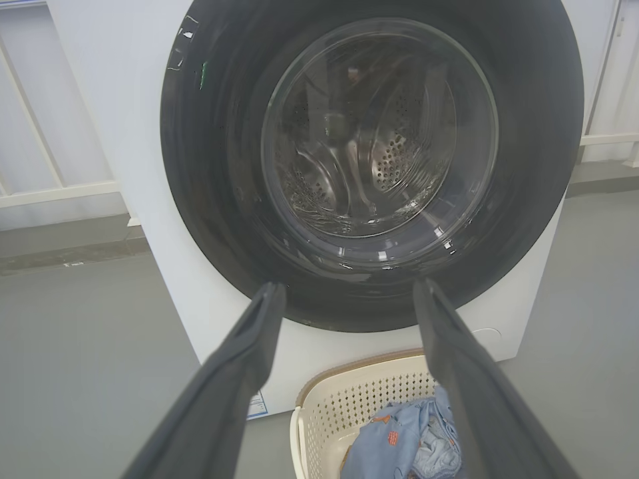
Q1. Which has the larger depth value, the spot at (146, 89) or the spot at (123, 393)?
A1. the spot at (123, 393)

Q2. Is the washing machine door at (212, 200) less than 6 inches out from the lens?
A2. no

Q3. Estimate, in the real 3D scene, the distance from the washing machine door at (212, 200) to the spot at (123, 393). No need to be exact.
A3. 22 inches

Q4. Quick one: depth of the spot at (265, 398)? No need to be exact.
A4. 23 inches

